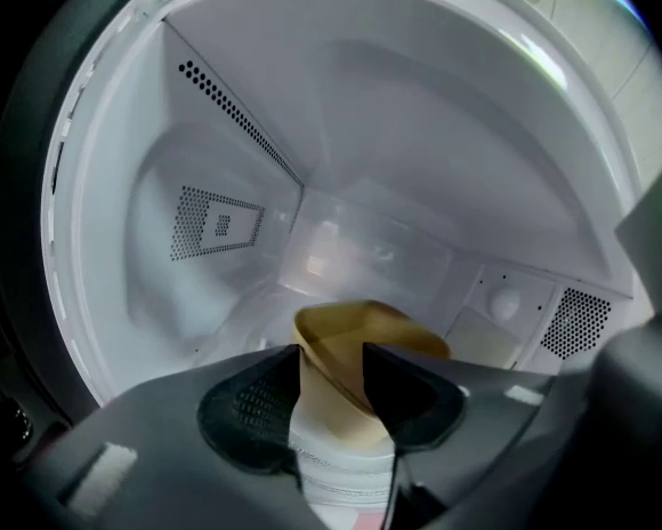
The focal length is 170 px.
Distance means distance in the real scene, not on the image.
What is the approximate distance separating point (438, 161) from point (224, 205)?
0.175m

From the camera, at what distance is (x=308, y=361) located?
0.319 feet

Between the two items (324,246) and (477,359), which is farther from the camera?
(324,246)

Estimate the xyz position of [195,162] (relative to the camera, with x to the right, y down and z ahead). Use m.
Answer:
(-0.079, -0.059, 0.077)

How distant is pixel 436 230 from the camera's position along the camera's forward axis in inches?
8.56

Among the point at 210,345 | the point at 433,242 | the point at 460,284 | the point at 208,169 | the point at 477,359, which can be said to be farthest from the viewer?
the point at 433,242

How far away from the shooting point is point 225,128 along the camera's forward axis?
0.075m

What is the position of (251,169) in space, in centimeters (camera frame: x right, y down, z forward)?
(-7.0, -8.4, 13.3)

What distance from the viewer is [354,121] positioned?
9.1cm

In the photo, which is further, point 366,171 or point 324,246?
point 324,246

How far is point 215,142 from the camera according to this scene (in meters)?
0.077

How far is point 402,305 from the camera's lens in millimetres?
279

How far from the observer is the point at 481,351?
0.469 feet

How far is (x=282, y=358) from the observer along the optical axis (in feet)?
0.265

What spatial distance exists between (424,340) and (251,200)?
0.813 feet

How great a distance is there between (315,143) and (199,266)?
0.479 ft

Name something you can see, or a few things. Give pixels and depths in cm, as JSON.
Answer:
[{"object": "shallow tan container", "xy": [341, 338], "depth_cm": 17.5}]

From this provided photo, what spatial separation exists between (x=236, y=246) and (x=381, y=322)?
196 millimetres
